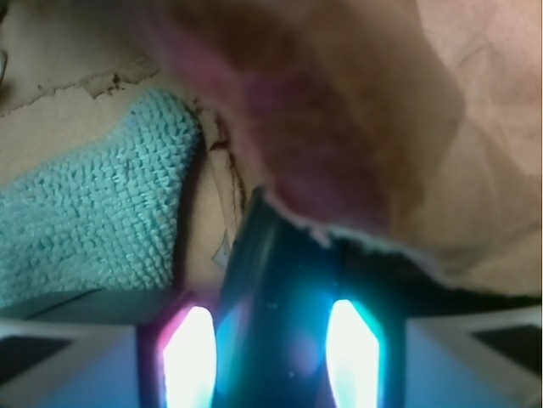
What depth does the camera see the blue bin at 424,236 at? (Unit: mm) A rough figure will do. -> I don't see a blue bin.
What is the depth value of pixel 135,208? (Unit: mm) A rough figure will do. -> 70 mm
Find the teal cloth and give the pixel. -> 94,221
